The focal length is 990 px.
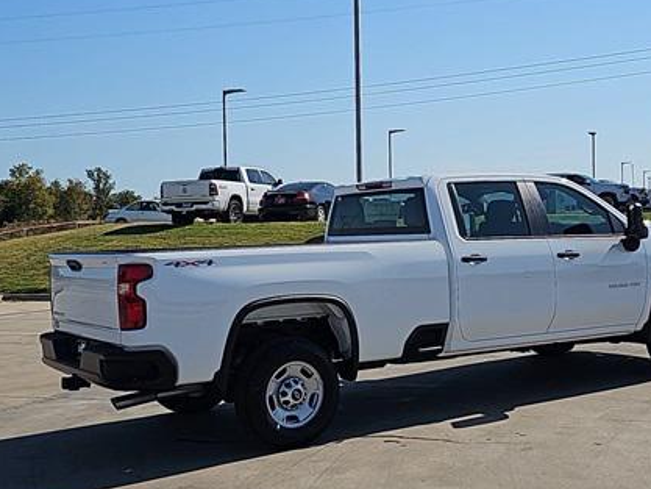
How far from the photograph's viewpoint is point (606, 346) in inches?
458

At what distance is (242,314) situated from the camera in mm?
6820

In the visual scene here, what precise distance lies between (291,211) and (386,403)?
22.1m

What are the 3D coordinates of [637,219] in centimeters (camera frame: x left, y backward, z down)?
(-278, -877, -22)

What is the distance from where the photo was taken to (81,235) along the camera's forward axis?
105ft

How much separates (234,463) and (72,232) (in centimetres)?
2815

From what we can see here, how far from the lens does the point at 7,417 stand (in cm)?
894

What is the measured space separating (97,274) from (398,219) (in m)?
2.72

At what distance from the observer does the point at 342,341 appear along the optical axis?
751 centimetres

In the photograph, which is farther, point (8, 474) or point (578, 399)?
point (578, 399)

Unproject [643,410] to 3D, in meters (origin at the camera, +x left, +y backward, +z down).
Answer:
(-2.56, -7.92, 1.33)

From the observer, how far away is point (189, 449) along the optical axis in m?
7.36

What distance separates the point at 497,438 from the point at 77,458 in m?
3.06

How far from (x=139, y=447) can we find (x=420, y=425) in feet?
7.06

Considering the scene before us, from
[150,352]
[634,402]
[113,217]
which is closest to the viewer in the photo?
[150,352]

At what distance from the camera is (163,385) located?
657cm

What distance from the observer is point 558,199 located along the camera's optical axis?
28.8 ft

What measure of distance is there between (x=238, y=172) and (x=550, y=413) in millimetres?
24795

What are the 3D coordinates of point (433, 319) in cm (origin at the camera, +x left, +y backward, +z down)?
(-83, -767, 58)

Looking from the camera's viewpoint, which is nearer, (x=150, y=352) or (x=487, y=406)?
(x=150, y=352)

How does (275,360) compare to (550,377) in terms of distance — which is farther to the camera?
(550,377)

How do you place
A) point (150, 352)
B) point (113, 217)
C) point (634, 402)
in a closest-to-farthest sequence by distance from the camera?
1. point (150, 352)
2. point (634, 402)
3. point (113, 217)

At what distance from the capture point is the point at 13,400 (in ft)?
32.1
